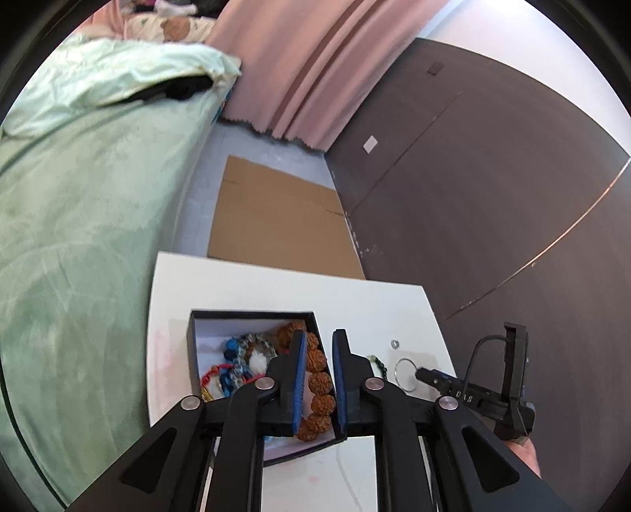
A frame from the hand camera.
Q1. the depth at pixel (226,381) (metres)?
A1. Its depth is about 0.177 m.

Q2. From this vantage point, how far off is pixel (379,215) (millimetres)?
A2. Maybe 1092 mm.

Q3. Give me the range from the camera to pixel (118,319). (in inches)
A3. Somewhere near 6.4 in.

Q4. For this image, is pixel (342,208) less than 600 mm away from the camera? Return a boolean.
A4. False

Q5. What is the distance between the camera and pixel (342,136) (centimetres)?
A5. Its depth is about 147.3 cm.

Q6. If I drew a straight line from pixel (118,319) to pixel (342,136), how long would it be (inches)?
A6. About 66.1 in apart.

